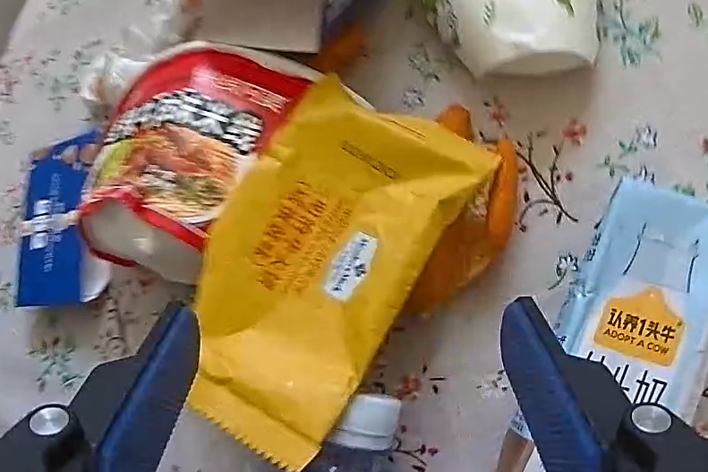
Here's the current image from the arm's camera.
d(the light blue milk carton located at (647, 305), the yellow snack bag located at (324, 236)): 108 millimetres
the light blue milk carton located at (647, 305) depth from viewpoint: 150 millimetres
the yellow snack bag span across: 67 millimetres
